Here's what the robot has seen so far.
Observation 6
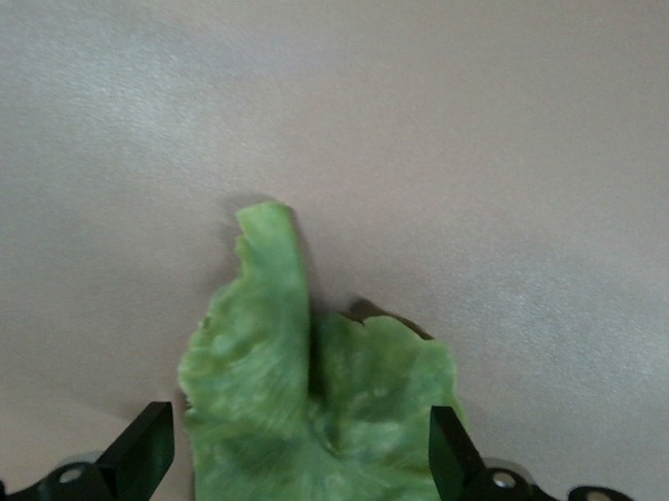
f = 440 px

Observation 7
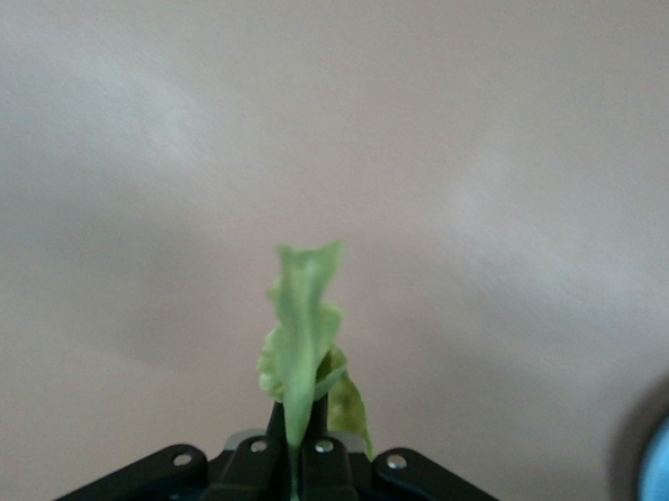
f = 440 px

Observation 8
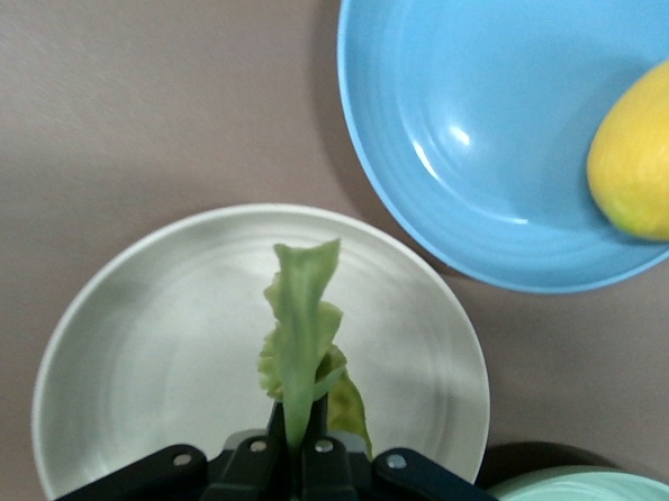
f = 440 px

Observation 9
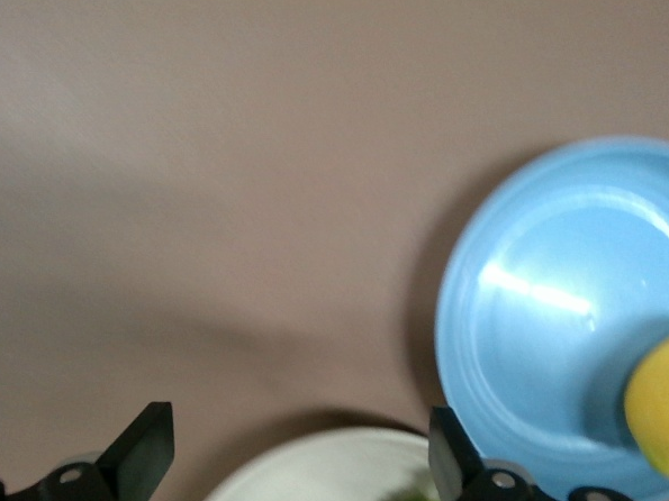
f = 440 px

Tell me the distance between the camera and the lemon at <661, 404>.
212 mm.

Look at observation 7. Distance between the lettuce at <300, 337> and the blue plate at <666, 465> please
368 mm.

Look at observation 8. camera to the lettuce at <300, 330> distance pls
137 mm.

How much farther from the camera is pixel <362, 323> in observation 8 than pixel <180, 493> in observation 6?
40 mm.

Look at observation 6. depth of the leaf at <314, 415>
155 mm.

